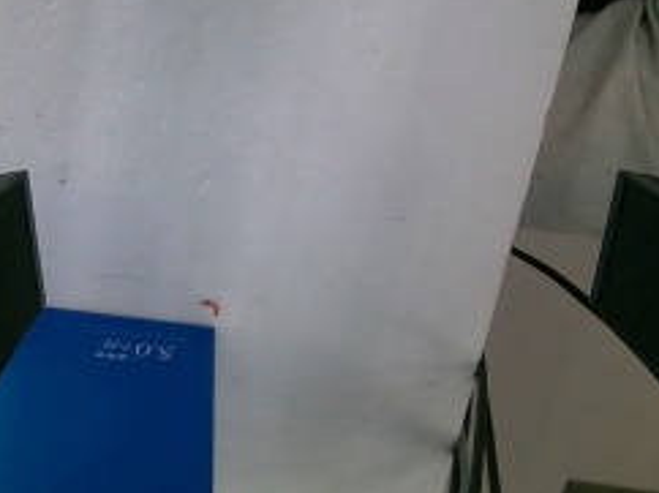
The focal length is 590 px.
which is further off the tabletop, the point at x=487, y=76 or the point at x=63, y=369 The point at x=63, y=369.
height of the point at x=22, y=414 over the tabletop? 79 millimetres.
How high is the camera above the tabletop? 268 millimetres.
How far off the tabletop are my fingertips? 161 millimetres.
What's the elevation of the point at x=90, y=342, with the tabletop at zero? 29 millimetres.
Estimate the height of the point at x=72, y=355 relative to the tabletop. 41 millimetres.
